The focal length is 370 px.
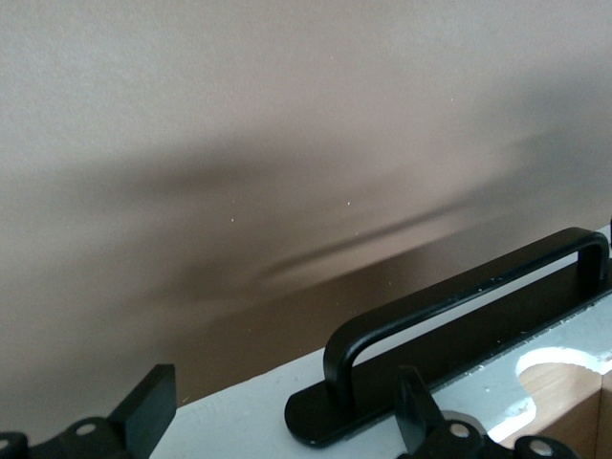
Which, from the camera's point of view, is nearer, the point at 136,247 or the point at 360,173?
the point at 136,247

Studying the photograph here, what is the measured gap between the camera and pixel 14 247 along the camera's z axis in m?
0.22

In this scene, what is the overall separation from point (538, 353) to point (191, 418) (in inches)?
6.18

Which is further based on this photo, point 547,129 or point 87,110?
point 547,129

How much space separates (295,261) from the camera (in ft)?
0.98

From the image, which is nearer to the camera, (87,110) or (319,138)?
(87,110)

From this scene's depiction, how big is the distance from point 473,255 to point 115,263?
33.1 cm

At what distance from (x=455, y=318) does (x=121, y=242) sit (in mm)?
208

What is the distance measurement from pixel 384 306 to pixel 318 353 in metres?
0.04

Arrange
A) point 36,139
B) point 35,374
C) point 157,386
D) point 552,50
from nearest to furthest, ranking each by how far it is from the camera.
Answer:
point 157,386 < point 36,139 < point 35,374 < point 552,50

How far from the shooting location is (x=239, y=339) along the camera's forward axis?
0.30m

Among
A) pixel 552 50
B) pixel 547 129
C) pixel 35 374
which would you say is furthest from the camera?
pixel 547 129

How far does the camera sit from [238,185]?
0.26 metres

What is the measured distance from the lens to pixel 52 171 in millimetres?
217

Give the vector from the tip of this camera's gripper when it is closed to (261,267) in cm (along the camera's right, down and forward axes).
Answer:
(-2.7, -3.6, 12.6)

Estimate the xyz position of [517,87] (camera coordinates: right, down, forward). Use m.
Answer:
(0.196, -0.137, 0.345)

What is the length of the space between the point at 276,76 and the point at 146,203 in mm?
123

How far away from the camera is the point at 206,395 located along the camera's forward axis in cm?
30.0

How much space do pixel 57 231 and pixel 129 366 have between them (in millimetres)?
109

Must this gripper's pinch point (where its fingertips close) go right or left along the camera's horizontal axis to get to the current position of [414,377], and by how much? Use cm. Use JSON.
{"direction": "right", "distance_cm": 4.9}

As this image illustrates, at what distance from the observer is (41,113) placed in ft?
0.68

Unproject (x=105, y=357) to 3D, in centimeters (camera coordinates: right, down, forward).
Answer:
(-14.4, 8.7, 26.0)

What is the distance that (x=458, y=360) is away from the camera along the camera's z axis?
0.16m

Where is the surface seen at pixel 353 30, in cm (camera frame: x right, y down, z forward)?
(3.2, -14.7, 26.7)

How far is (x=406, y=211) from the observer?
13.12 inches

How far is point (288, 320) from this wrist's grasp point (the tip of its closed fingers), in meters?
0.15

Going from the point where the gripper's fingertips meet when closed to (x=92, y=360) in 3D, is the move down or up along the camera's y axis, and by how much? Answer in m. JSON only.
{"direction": "down", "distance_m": 0.026}
